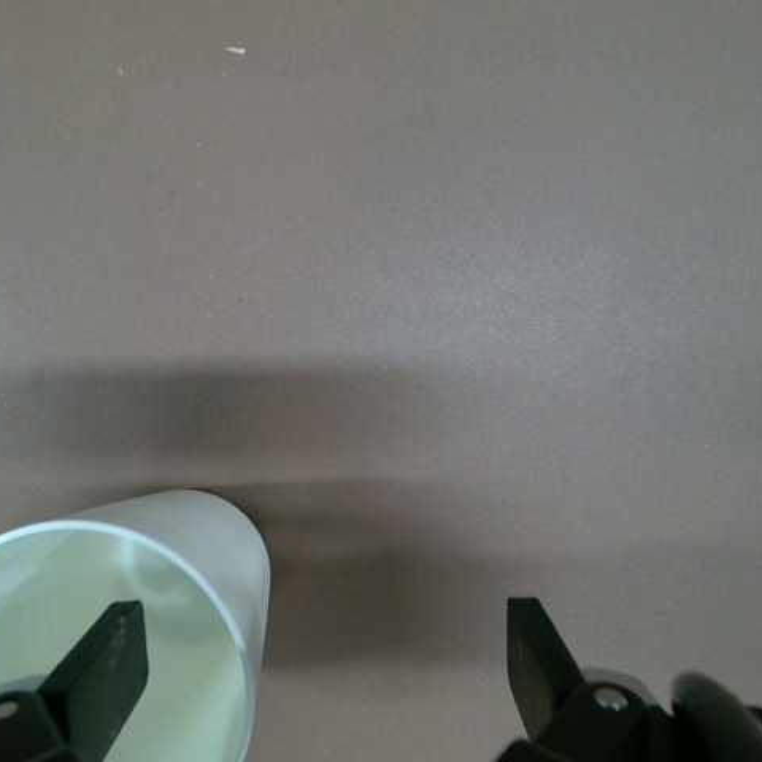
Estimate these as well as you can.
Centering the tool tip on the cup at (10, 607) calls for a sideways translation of 8.3 centimeters to the left.
